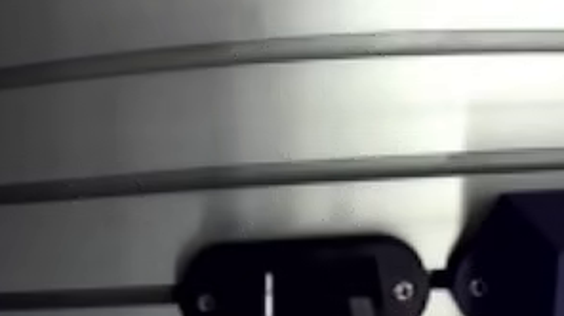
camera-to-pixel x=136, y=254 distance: 30.4 cm.
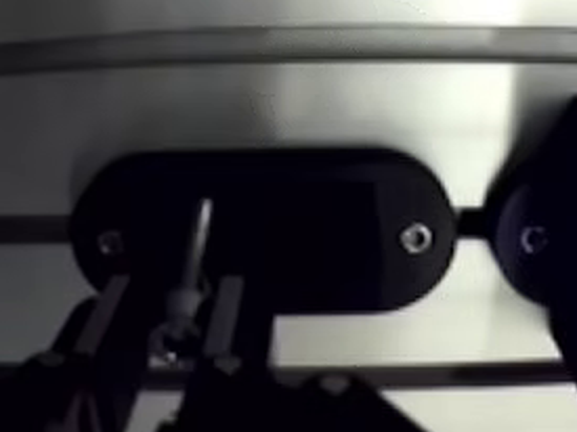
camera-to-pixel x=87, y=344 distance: 14.8 cm.
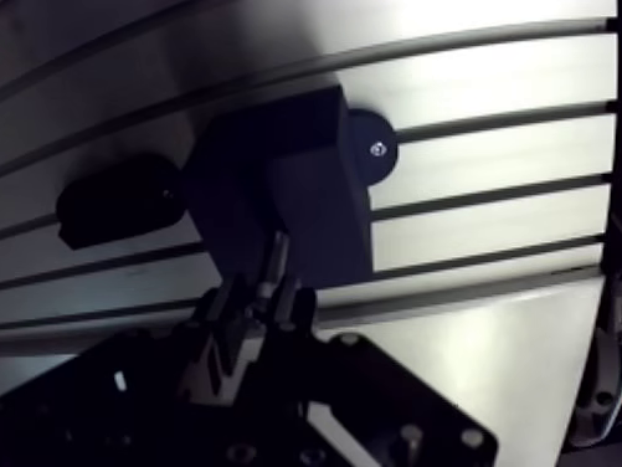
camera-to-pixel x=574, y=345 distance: 33.8 cm.
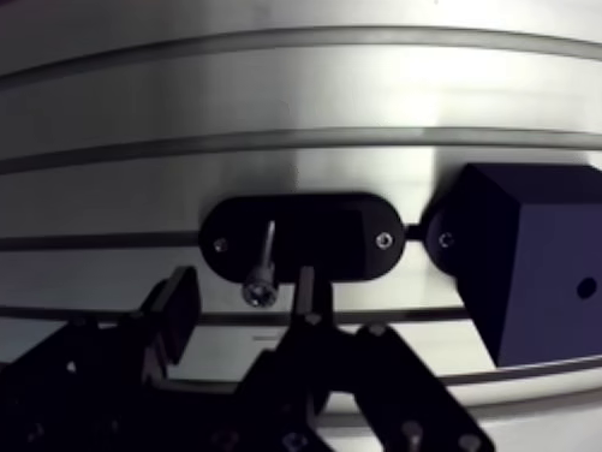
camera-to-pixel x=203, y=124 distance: 22.2 cm.
